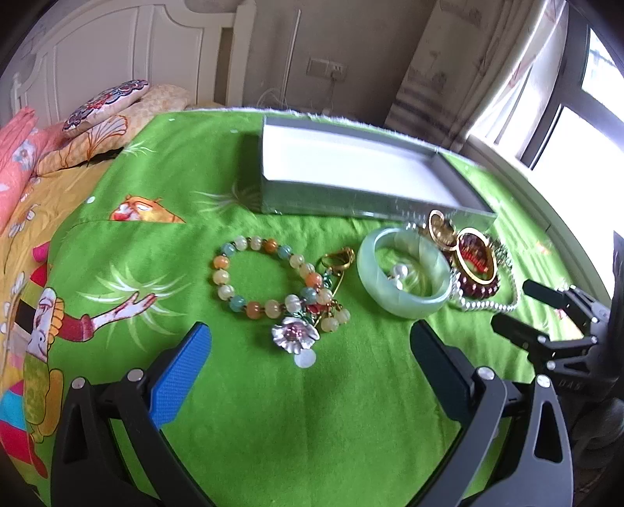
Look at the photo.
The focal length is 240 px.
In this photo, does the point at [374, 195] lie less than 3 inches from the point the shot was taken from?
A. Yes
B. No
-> B.
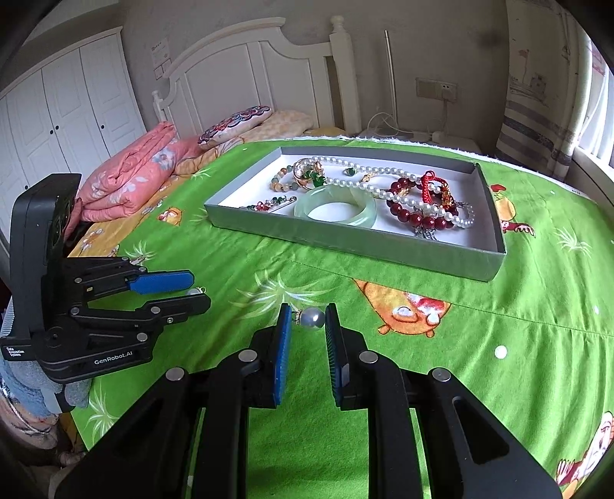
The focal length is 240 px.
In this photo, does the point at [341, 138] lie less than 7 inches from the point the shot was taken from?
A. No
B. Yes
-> A.
